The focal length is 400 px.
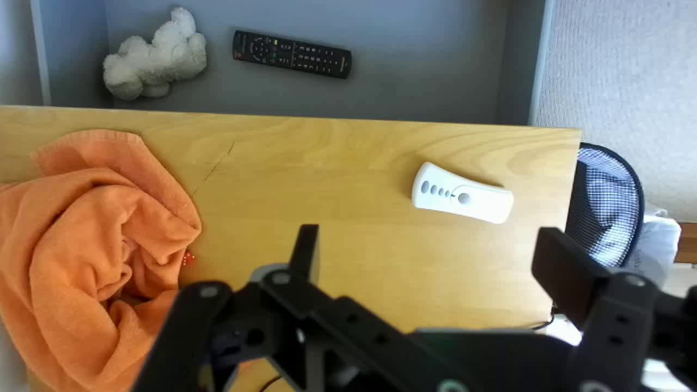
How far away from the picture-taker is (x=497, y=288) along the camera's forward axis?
583mm

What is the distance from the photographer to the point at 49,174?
527 millimetres

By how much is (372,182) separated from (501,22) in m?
0.405

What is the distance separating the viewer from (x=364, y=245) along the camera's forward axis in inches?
22.50

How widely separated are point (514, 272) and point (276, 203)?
35.6 centimetres

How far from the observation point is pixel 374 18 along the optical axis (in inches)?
28.13

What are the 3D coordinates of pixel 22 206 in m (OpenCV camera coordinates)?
(-0.391, 0.010, 0.476)

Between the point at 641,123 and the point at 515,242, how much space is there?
999 mm

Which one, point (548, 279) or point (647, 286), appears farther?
point (548, 279)

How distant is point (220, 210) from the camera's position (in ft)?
1.838

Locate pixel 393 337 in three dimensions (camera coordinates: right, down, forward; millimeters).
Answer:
(9, 30, 85)

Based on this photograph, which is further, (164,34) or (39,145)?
(164,34)

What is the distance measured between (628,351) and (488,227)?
1.646 feet

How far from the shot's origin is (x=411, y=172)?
0.545 meters

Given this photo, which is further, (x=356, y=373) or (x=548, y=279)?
(x=548, y=279)

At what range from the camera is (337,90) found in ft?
2.459

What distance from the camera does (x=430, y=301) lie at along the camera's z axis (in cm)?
58.8

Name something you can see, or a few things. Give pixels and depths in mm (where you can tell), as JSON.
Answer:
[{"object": "black remote control", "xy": [292, 54], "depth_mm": 704}, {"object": "thick orange towel", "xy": [70, 234], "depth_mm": 465}, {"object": "glossy white handset", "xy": [479, 200], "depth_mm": 530}, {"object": "dark mesh basket", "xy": [615, 207]}]
